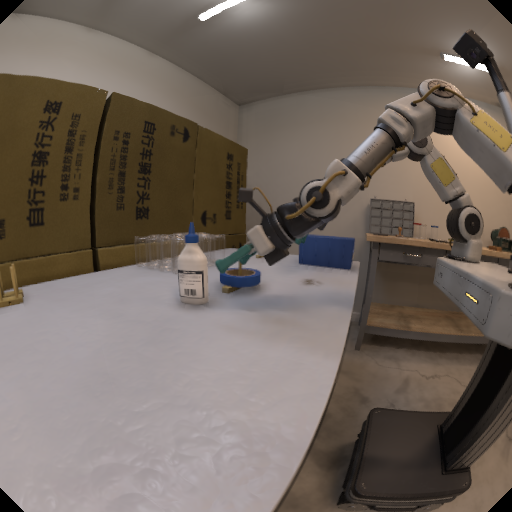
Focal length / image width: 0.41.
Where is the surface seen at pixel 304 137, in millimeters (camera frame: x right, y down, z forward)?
(499, -1220, 1864)

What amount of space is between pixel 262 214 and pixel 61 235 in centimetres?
74.5

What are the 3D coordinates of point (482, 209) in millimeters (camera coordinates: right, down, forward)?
(2109, -433, 1065)

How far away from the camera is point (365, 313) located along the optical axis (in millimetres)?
1315

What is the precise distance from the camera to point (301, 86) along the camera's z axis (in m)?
1.665

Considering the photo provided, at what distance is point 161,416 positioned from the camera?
143 millimetres

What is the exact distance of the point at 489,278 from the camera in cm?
19.6

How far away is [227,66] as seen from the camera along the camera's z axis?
1364 mm

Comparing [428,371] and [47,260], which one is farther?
[428,371]

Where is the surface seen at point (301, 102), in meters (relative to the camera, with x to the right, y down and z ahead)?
(0.495, -1.670, 1.798)

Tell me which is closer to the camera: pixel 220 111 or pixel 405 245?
pixel 405 245

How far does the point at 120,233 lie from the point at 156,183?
11.79 inches

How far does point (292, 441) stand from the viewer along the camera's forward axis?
0.415ft

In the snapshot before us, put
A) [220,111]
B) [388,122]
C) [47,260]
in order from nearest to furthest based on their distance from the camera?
[388,122] < [47,260] < [220,111]

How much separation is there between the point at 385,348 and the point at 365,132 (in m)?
1.940

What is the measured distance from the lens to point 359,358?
126.4 cm

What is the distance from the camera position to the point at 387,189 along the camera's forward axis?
1561mm

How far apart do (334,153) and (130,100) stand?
5.770 ft

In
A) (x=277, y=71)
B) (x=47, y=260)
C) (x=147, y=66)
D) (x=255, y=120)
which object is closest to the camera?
(x=47, y=260)

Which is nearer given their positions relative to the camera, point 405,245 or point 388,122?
point 388,122

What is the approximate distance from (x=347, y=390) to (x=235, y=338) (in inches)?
43.23

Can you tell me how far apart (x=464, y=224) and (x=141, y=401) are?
74.0 cm

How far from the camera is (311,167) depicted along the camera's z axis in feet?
6.189
